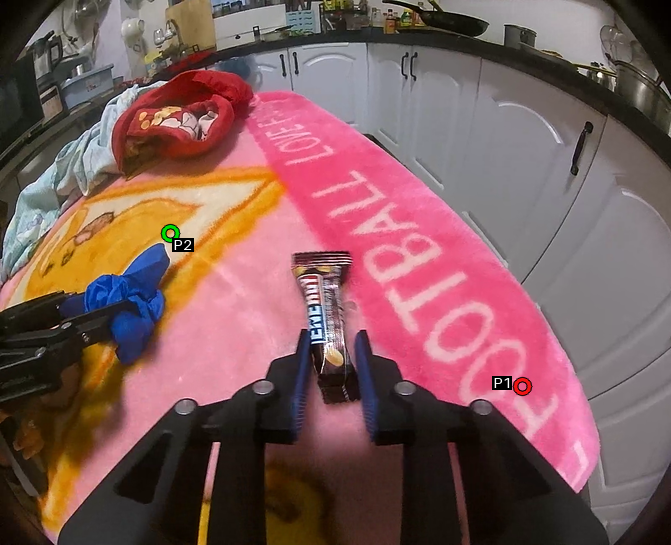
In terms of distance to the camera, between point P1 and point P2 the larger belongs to point P2.
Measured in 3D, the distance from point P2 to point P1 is 27.0 cm.
